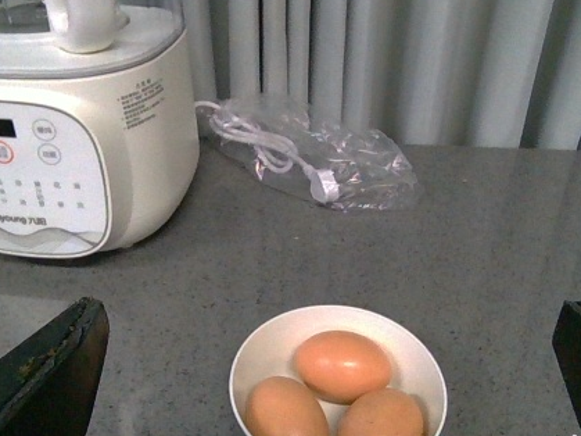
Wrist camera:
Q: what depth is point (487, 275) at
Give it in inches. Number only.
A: 18.2
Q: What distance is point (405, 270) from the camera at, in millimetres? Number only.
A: 467
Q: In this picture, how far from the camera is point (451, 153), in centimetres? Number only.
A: 65.6
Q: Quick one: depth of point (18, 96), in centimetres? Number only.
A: 36.2
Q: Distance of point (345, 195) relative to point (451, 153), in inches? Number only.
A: 7.4
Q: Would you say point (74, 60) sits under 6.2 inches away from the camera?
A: No.
